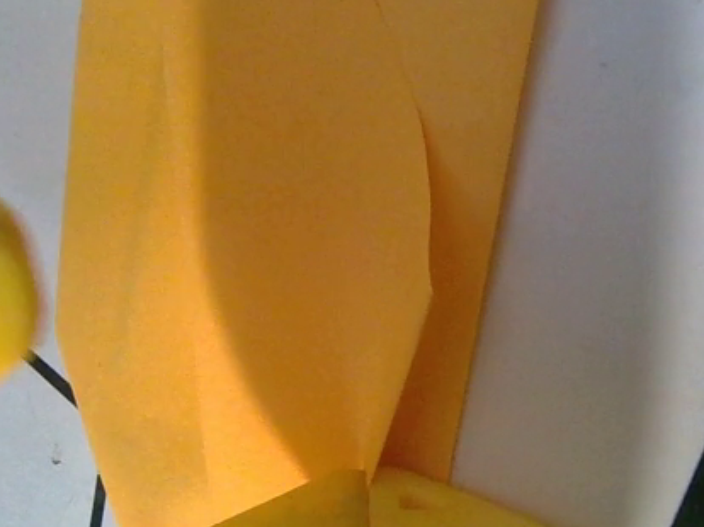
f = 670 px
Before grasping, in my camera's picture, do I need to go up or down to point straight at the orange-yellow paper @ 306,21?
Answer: up
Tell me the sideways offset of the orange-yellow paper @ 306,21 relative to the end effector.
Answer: left 8 millimeters
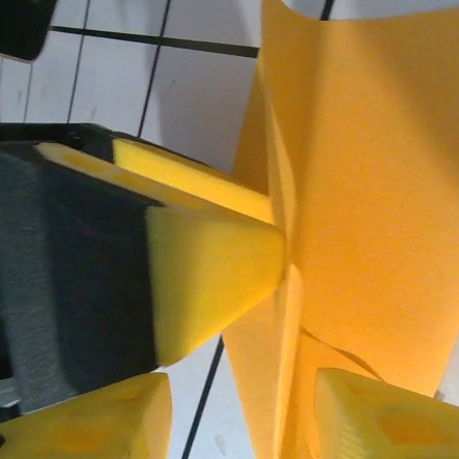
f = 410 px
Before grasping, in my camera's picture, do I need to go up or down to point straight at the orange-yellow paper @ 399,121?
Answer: up
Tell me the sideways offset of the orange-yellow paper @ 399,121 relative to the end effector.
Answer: right 45 millimeters
